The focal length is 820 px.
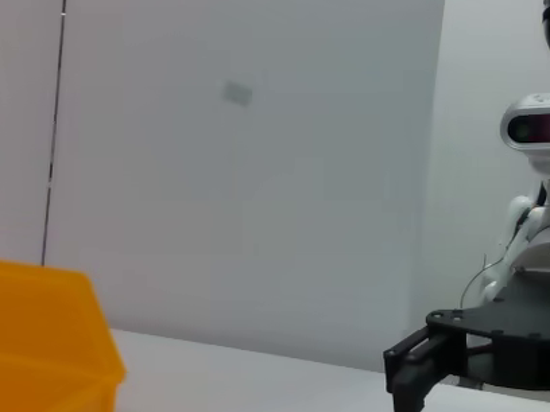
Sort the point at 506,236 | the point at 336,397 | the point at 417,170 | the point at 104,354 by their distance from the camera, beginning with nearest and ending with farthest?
the point at 104,354, the point at 336,397, the point at 417,170, the point at 506,236

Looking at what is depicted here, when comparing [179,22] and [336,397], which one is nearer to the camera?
[336,397]

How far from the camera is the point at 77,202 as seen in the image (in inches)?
34.59

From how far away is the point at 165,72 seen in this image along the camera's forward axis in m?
0.85

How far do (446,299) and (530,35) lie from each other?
32.43 inches

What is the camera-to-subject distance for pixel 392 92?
0.81m

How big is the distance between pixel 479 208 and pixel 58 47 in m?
1.81

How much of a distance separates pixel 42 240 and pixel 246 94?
271 millimetres

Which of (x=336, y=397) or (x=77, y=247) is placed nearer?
(x=336, y=397)

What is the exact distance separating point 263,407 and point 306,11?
38.9 centimetres

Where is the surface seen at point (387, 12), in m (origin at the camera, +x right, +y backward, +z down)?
(0.111, -0.807, -0.191)

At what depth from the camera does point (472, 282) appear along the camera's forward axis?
7.343 ft

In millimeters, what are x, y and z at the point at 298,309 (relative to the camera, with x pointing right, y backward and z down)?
(24, -848, 106)

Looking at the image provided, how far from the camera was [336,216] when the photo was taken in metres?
0.83

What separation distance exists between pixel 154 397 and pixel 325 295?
23.3 centimetres

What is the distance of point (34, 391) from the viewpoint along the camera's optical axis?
20.87 inches

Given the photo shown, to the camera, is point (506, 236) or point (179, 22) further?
point (506, 236)

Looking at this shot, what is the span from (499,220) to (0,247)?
1.86 m

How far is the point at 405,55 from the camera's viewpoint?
80.9 cm

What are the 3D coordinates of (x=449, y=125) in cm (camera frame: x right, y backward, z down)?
(52.4, -245.8, -24.1)

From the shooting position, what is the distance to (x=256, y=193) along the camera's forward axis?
2.773 feet

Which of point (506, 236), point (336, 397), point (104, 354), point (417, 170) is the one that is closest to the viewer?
point (104, 354)

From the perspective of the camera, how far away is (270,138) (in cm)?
83.8
